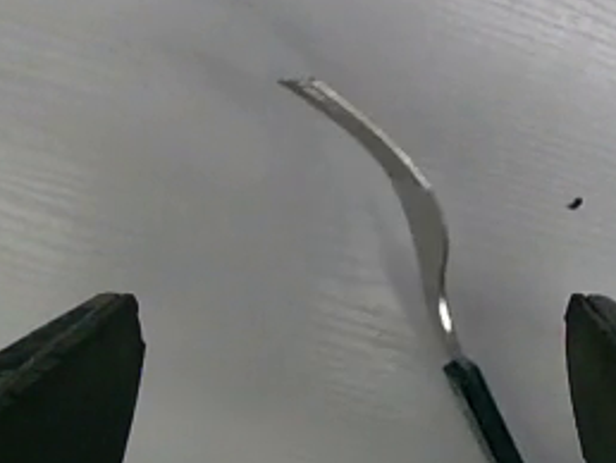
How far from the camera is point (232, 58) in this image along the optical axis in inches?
11.43

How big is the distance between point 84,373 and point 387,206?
7.61 inches

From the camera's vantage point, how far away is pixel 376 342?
32.3 cm

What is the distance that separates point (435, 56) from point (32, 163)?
13.0 cm

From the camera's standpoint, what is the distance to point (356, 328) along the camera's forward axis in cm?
32.1

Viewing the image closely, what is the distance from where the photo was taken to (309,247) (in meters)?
0.311

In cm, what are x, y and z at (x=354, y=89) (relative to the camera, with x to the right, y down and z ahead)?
(1.5, -4.5, 29.8)

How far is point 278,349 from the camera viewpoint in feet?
1.049

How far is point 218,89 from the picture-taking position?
293 millimetres

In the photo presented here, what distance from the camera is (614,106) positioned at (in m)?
0.310

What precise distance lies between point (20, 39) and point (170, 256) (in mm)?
80

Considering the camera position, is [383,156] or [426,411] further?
[426,411]

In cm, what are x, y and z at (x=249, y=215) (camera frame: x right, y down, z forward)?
(-1.8, -0.5, 30.5)

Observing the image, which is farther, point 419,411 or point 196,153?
point 419,411

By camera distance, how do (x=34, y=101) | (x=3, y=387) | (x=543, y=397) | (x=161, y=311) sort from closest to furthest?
(x=3, y=387) < (x=34, y=101) < (x=161, y=311) < (x=543, y=397)

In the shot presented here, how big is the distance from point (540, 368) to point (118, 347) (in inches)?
8.88

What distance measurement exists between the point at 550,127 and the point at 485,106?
0.080 feet

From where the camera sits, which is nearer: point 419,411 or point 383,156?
point 383,156

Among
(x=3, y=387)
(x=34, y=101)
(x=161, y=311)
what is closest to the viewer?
(x=3, y=387)

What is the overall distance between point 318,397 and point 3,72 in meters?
0.147

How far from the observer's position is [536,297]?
0.326 m

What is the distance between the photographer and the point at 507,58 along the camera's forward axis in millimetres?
300

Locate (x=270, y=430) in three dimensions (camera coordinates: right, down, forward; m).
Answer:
(-0.012, 0.069, 0.328)
